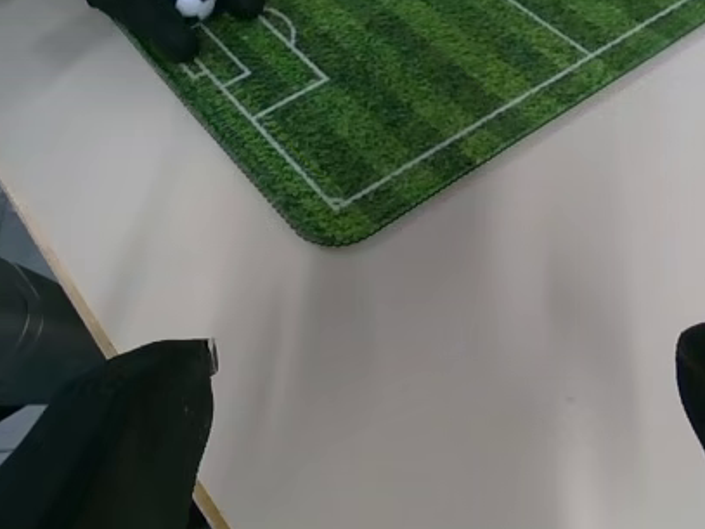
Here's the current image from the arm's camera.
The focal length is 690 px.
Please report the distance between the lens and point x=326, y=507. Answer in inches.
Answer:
6.1 inches.
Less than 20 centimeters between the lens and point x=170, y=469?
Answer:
yes
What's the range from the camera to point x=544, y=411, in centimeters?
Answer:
I'd say 16.0 centimeters.
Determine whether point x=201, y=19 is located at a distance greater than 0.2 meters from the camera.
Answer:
yes
